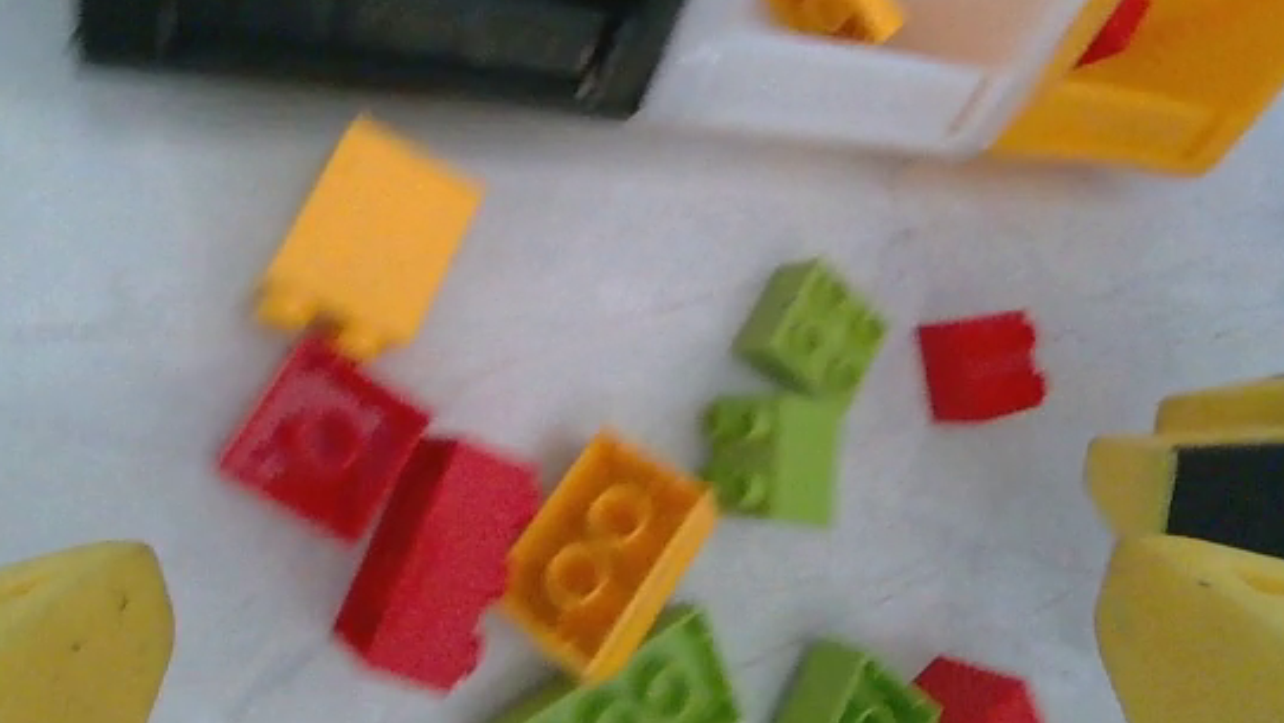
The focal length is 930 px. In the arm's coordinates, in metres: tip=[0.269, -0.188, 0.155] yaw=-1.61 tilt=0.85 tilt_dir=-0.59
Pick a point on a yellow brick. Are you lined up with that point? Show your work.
Yellow brick: at (607, 548)
Where the gripper would land, going straight down: (344, 527)
Gap right in the picture: about 0.058 m
Gap up in the picture: about -0.007 m
Picture right, in the arm's axes = (cos(yaw), sin(yaw)) = (cos(-1.61), sin(-1.61)) = (-0.039, -0.999)
Picture up, in the arm's axes = (-sin(yaw), cos(yaw)) = (0.999, -0.039)
Move = gap right * picture right + gap up * picture up = 0.058 * (-0.039, -0.999) + (-0.007) * (0.999, -0.039) = (-0.009, -0.058) m
Target = tip + move = (0.269, -0.188) + (-0.009, -0.058) = (0.260, -0.246) m
Distance to move = sqrt((-0.009)^2 + (-0.058)^2) = 0.059 m
Lined up (within 0.02 m)? 0.059 >= 0.02, so no
